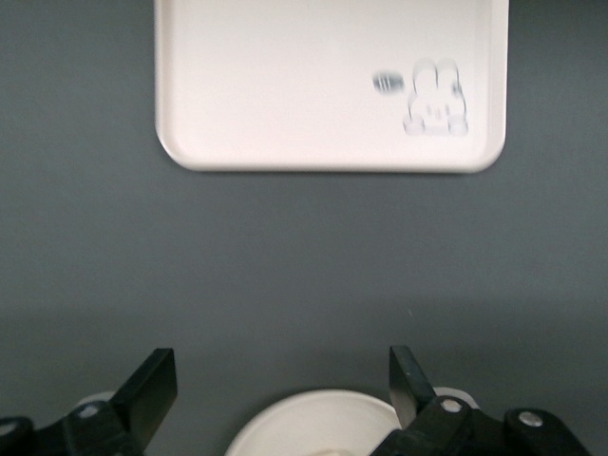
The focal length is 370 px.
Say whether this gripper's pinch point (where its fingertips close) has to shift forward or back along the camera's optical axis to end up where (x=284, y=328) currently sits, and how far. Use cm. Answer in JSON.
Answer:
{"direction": "forward", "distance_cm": 17.9}

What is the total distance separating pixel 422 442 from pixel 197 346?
0.963 ft

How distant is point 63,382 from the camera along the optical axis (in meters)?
0.339

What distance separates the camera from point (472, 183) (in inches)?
13.50

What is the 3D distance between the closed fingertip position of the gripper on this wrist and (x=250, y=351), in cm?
19.1

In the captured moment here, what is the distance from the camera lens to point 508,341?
1.150ft

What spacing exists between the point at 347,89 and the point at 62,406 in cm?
39.4

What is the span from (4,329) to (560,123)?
55.0 centimetres

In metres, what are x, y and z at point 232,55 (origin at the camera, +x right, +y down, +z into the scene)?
(-0.067, -0.159, 0.329)

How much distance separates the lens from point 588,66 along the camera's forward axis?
1.120 feet

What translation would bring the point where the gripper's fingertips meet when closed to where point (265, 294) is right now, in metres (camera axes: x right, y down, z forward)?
(-0.028, -0.004, 0.177)

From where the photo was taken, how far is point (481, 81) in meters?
0.337

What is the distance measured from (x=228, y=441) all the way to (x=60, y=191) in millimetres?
279

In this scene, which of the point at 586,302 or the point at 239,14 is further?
the point at 586,302

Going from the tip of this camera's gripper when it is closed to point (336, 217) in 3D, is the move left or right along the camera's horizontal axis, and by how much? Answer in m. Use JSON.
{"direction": "right", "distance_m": 0.038}

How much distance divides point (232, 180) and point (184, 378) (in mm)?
191

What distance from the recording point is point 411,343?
0.348m

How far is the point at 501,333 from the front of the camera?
1.148 feet

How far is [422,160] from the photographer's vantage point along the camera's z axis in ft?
1.112

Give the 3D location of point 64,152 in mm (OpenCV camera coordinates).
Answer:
(-220, -72, 330)

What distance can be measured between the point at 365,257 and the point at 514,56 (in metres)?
0.233

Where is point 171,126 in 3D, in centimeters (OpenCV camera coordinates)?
(-12.2, -9.5, 32.9)

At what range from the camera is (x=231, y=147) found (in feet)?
1.091
